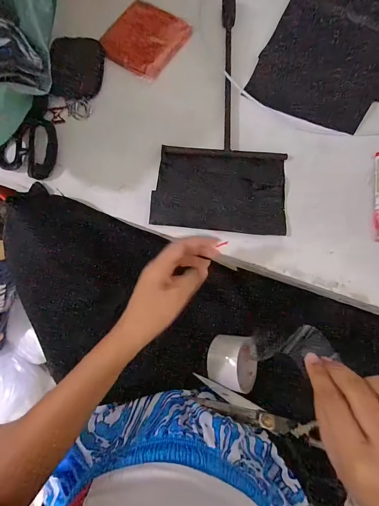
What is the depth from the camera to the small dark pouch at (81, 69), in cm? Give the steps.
Opposite edges: (77, 37), (77, 100)
Real size across the line of sight ≈ 10.0 cm
Size in pixels = 100 - 37 = 63 px
Focal length ≈ 290 px
Depth = focal length · real size / size in pixels = 290 · 10.0 / 63 = 46.0 cm
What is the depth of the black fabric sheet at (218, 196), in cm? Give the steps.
Opposite edges: (152, 191), (285, 200)
Real size across the line of sight ≈ 19.7 cm
Size in pixels = √((285 - 152)² + (200 - 191)²) = 133 px
Depth = focal length · real size / size in pixels = 290 · 19.7 / 133 = 43.0 cm
